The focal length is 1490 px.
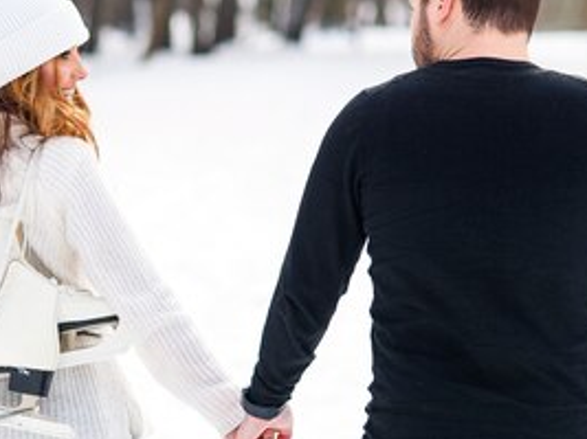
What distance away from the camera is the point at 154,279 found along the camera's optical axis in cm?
265

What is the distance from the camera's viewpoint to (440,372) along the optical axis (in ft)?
7.77

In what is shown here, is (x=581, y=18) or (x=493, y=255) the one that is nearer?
(x=493, y=255)

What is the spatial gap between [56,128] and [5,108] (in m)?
0.10

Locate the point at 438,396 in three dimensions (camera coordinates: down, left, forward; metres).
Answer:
(0.28, -0.23, 2.37)

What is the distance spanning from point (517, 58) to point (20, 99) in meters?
0.86

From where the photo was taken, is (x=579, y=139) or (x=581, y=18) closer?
(x=579, y=139)

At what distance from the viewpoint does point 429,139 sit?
2361 mm

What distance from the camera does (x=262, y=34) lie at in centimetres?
3529

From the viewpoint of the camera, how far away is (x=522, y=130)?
2.36m

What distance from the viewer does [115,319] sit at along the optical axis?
2.64 meters

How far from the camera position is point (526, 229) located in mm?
2347

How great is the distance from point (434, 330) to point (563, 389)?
22cm

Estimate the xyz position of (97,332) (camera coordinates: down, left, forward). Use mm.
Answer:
(200, 345, 2617)

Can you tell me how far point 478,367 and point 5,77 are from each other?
96cm

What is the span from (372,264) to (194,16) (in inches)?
1009

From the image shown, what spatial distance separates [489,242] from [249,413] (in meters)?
0.63

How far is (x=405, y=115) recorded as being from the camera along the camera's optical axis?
238cm

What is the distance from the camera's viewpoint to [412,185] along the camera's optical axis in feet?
7.77

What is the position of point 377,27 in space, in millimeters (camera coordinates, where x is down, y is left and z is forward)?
(-6691, -2885, 52298)
